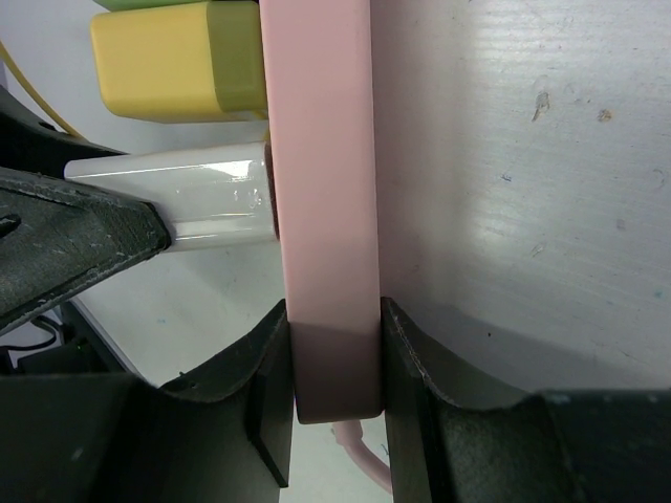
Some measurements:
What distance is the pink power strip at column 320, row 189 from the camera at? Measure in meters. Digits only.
0.108
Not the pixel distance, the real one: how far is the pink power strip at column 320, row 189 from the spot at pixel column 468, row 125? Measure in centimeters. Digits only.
4.7
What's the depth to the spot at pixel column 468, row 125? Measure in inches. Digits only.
4.6
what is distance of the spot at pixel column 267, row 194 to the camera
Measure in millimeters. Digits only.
112
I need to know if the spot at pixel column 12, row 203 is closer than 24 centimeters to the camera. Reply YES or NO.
YES
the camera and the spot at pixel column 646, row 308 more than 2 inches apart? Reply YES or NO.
YES
